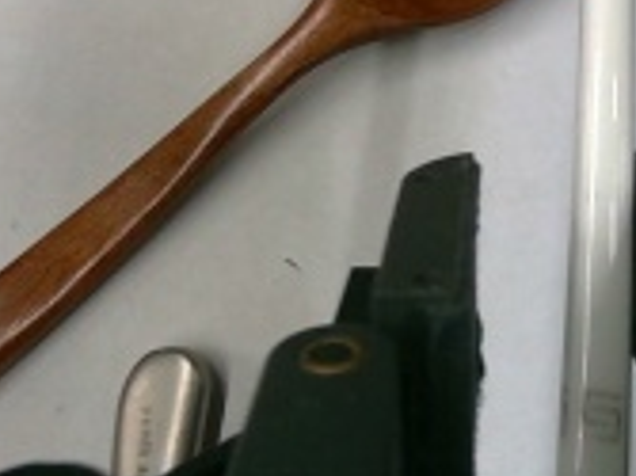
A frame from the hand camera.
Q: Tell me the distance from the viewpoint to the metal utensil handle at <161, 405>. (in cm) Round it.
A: approx. 17 cm
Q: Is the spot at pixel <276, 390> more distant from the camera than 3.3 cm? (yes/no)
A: yes
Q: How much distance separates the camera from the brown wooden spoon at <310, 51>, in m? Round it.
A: approx. 0.17 m
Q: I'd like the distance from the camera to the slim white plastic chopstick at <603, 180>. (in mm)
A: approx. 86 mm
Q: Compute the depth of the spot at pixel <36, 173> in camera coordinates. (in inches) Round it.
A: approx. 7 in
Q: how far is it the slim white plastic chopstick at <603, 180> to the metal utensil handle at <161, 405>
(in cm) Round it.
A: approx. 11 cm
